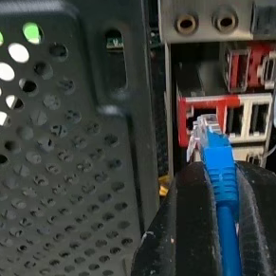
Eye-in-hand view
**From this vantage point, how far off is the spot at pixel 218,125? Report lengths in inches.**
About 4.8 inches from the camera.

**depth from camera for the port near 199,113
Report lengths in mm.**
The depth is 127 millimeters.

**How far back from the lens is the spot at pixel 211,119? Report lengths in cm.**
It's roughly 12.4 centimeters from the lens.

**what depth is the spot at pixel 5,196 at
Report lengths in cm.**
It's 14.0 centimeters away.

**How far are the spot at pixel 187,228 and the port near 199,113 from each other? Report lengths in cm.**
Best guess: 6.7 centimeters.

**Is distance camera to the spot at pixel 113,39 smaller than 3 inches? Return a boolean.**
false

